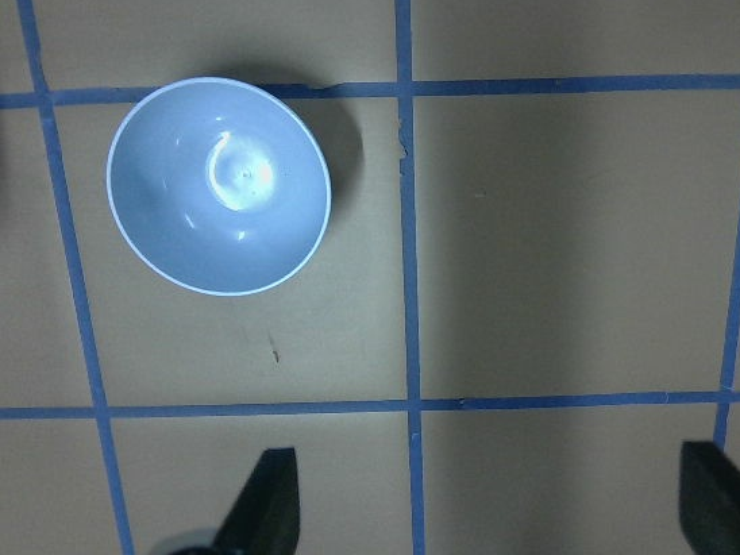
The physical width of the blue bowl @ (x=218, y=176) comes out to 0.13 metres.
